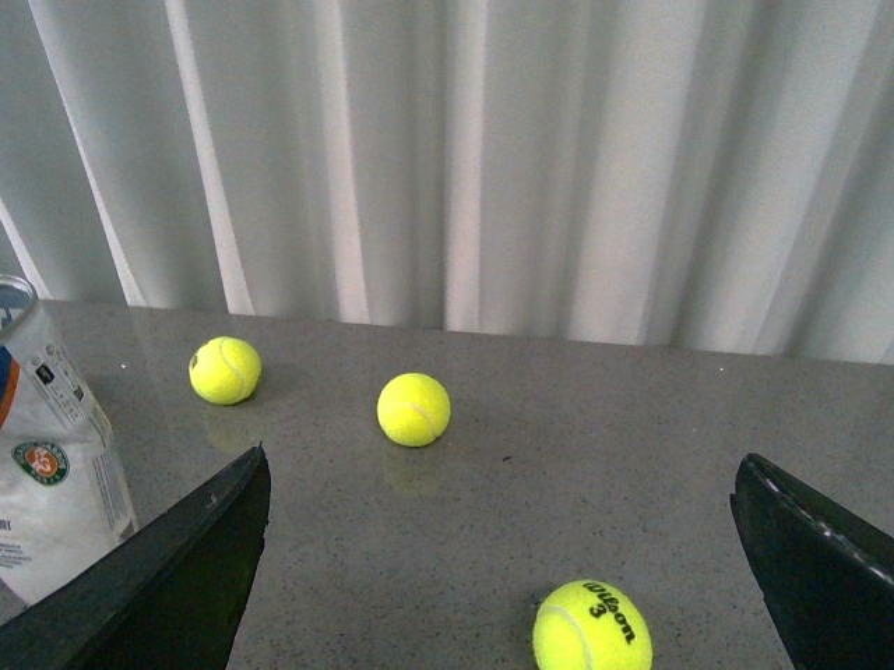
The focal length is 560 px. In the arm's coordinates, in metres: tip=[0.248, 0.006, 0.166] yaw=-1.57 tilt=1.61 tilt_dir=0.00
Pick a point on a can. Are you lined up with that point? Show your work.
Can: pixel (66, 508)
Going straight down, the gripper lands: below the image
Offset right in the image: about -0.201 m
Offset up in the image: about 0.126 m
Image right, in the arm's axes = (cos(yaw), sin(yaw)) = (cos(-1.57), sin(-1.57)) = (0.001, -1.000)
Image up, in the arm's axes = (-sin(yaw), cos(yaw)) = (1.000, 0.001)
Move = offset right * image right + offset up * image up = -0.201 * (0.001, -1.000) + 0.126 * (1.000, 0.001) = (0.126, 0.201) m
Target = tip + move = (0.248, 0.006) + (0.126, 0.201) = (0.374, 0.207) m
Length of the move = sqrt(0.126^2 + 0.201^2) = 0.237 m
Lined up (within 0.02 m)? 0.237 >= 0.02, so no
